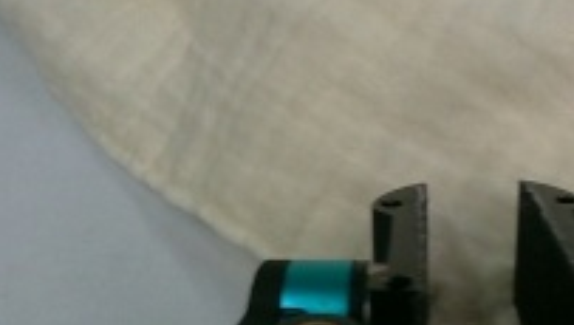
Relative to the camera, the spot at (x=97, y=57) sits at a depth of 0.161 m.
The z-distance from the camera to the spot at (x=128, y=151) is 0.139 m.
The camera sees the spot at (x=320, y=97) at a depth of 0.135 m.
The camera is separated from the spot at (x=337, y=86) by 0.136 m.
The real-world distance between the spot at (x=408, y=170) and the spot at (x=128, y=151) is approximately 0.060 m.
